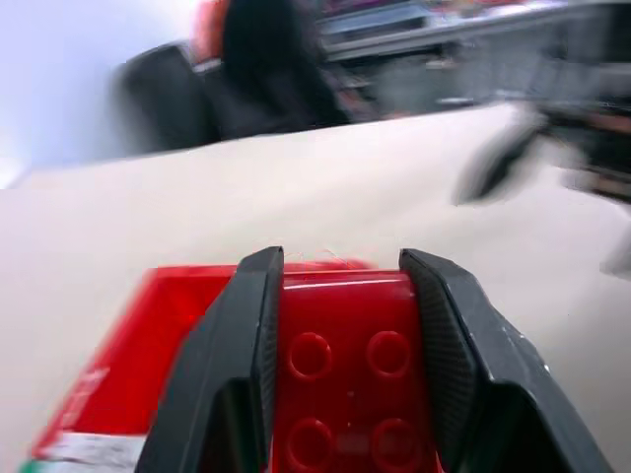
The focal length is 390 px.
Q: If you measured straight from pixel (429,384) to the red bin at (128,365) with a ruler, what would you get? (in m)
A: It's about 0.197 meters.
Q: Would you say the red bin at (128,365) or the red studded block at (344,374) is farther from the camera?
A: The red bin, it's more distant.
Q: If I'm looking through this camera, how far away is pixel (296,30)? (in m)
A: Close to 0.851 meters.
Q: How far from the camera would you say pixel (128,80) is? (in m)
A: Its depth is about 0.870 meters.
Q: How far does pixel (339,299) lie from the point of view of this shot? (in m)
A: That's 0.081 meters.
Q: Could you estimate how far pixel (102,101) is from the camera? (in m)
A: Looks like 0.817 meters.
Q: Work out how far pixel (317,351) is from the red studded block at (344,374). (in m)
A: 0.007 meters
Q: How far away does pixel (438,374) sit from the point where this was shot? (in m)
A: 0.069 meters or so.
